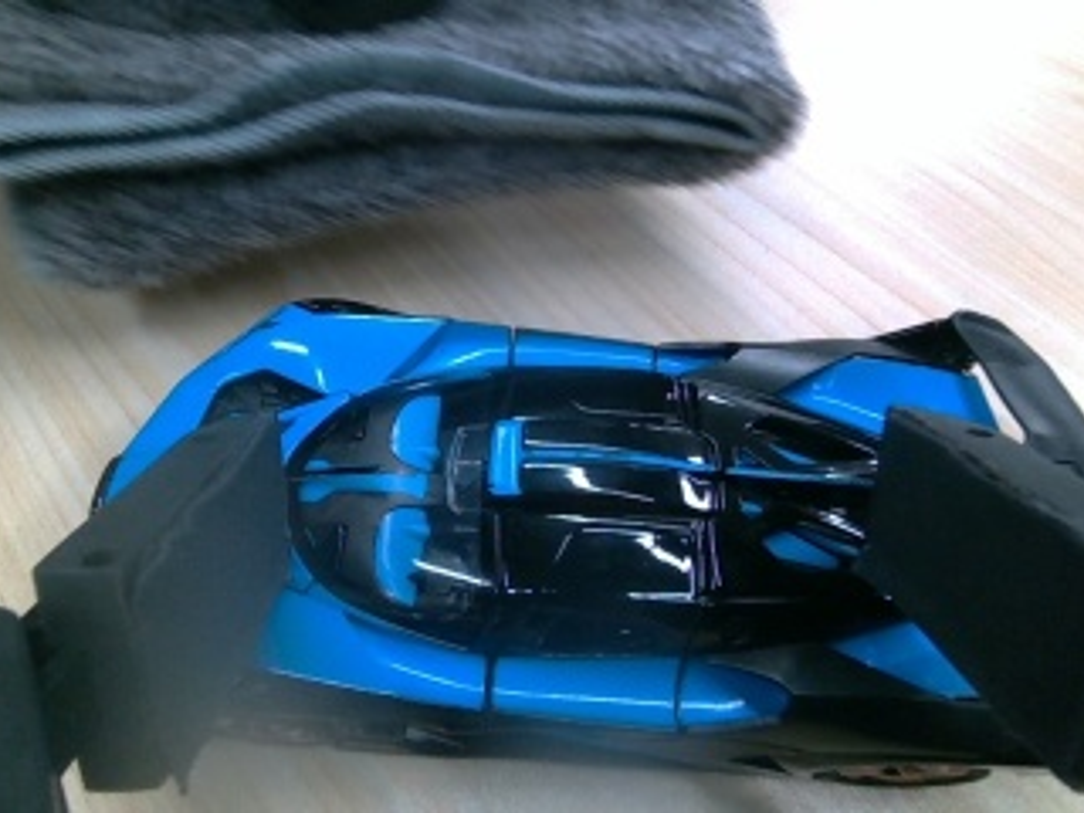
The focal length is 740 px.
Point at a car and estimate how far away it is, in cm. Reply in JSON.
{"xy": [567, 543], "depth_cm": 9.6}
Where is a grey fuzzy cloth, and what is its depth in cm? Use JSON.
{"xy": [194, 133], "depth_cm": 12.8}
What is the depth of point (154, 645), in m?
0.061
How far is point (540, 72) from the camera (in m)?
0.130
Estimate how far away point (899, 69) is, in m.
0.223
